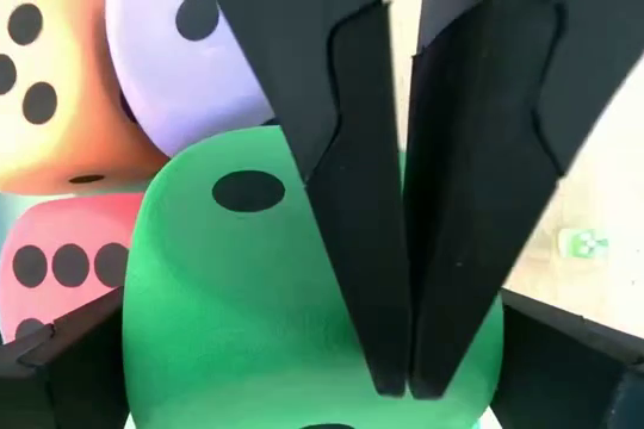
Q1. How far away is the rounded foam orange die at (x=13, y=107) from the hand's fingertips? In inches, please. No need to be exact.
A1. 5

